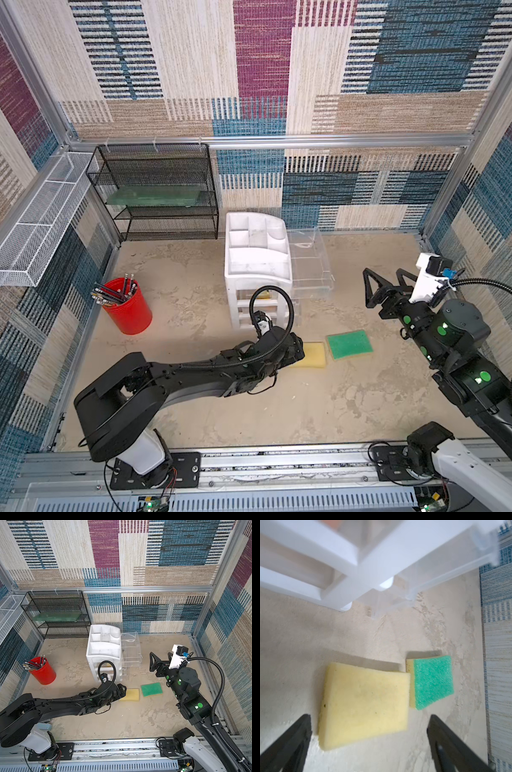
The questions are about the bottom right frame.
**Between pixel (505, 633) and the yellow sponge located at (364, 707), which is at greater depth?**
pixel (505, 633)

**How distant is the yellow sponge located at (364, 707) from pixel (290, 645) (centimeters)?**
9.4 cm

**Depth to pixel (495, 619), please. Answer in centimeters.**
56.9 cm

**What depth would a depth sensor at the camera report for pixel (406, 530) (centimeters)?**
6.3 cm

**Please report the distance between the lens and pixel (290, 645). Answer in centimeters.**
12.2 cm

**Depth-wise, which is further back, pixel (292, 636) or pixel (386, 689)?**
pixel (386, 689)

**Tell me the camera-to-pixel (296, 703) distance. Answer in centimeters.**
12.3 cm

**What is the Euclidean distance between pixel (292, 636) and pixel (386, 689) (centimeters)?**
11.7 cm

